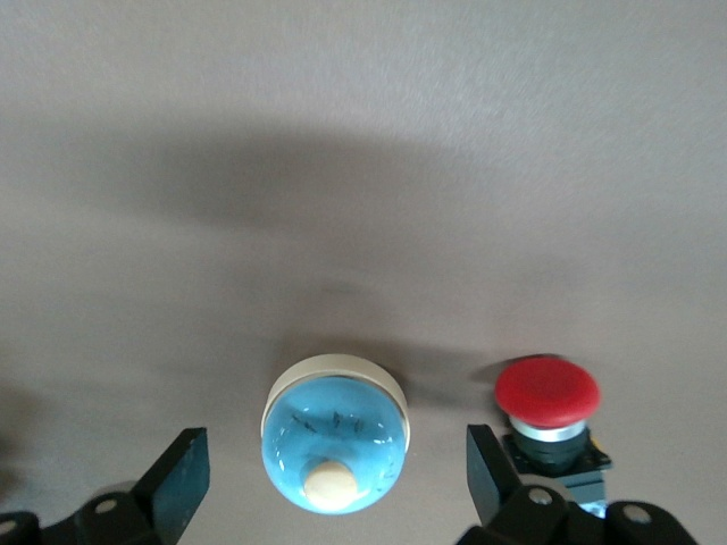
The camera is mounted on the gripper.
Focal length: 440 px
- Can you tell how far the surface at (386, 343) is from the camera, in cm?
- 18.3 cm.
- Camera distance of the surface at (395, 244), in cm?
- 17.0 cm.
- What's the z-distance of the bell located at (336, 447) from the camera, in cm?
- 15.7 cm.
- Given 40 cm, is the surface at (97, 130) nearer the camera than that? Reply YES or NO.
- YES.
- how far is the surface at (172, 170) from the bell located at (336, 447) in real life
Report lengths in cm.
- 11.8 cm.
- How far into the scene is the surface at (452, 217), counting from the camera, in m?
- 0.167 m.
